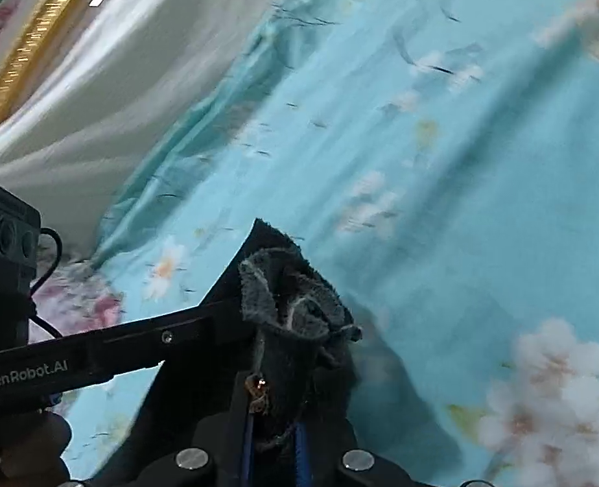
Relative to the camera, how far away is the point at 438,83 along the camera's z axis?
233 millimetres

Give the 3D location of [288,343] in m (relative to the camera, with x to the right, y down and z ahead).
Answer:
(-0.003, 0.026, 0.101)

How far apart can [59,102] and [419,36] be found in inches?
23.44

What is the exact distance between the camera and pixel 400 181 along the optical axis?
0.207 m

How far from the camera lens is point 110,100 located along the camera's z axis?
60.1 centimetres

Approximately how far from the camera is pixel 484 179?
0.513 ft

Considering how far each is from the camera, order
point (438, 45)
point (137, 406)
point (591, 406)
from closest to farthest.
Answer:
point (591, 406) < point (438, 45) < point (137, 406)

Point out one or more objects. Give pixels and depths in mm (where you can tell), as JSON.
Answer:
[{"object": "pants", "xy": [295, 332]}, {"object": "cream ribbed headboard", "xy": [172, 21], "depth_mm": 580}]

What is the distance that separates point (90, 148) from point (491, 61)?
2.062ft

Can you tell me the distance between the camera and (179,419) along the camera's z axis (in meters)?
0.182

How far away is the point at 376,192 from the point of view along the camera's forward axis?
221 mm

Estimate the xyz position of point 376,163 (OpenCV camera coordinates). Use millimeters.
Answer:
(48, -49, 239)

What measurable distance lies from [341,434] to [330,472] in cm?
1.4

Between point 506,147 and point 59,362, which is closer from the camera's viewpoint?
point 59,362

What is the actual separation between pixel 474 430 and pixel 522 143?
0.117m

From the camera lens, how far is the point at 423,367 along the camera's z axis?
0.131 metres

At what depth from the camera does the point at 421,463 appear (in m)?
0.108

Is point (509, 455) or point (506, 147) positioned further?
point (506, 147)
